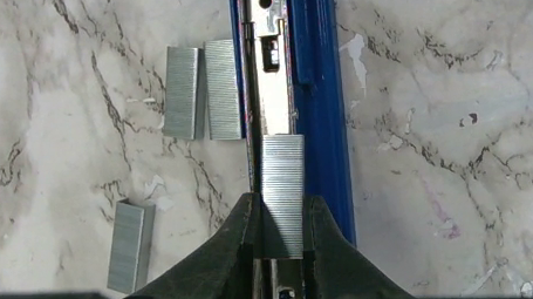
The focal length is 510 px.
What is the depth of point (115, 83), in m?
0.196
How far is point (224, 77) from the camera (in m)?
0.183
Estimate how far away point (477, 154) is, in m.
0.167
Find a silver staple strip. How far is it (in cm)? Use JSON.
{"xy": [280, 145], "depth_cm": 14.2}
